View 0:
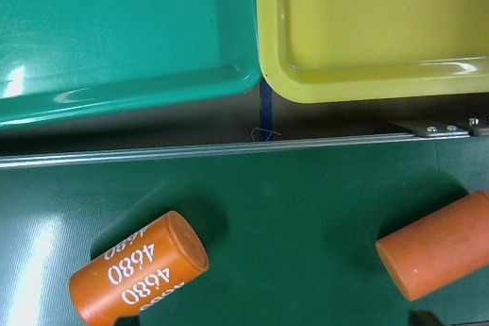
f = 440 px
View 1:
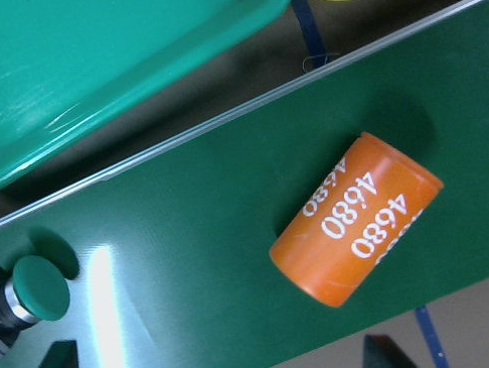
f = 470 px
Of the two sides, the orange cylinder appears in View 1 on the right.
